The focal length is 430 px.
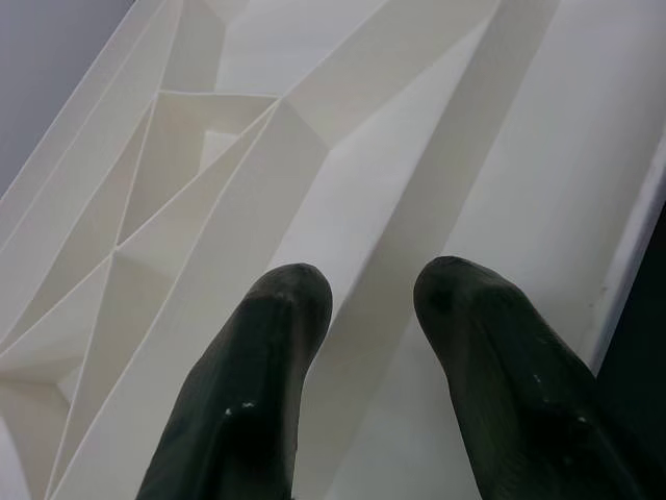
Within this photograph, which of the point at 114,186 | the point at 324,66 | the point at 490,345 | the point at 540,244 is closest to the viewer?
the point at 490,345

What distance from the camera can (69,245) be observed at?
22.8 cm

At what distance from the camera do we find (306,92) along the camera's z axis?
170mm

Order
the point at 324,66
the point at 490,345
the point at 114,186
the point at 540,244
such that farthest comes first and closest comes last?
the point at 114,186 > the point at 324,66 > the point at 540,244 > the point at 490,345

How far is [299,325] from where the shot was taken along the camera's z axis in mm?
73

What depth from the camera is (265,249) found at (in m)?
0.173

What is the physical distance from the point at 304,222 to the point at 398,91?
0.213 ft

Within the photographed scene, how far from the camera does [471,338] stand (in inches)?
2.81

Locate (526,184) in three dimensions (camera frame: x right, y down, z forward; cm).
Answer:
(5.8, -1.9, 12.8)

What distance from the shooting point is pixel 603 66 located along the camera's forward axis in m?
0.129

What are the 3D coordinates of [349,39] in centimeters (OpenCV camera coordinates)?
(0.6, -8.0, 16.2)

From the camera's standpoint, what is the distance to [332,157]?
0.586 ft

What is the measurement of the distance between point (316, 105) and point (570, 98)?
0.092 m

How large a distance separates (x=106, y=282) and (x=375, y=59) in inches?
5.71

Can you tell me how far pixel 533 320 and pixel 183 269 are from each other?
4.86 inches

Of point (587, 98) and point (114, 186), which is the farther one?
point (114, 186)

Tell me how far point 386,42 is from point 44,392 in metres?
0.236

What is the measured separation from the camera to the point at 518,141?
13.4 cm

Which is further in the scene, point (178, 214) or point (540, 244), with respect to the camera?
point (178, 214)

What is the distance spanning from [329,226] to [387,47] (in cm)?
7.3

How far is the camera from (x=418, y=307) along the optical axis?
0.097 m

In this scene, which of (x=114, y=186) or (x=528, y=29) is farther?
(x=114, y=186)

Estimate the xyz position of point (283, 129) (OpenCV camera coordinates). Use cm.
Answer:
(-2.1, -4.8, 17.2)
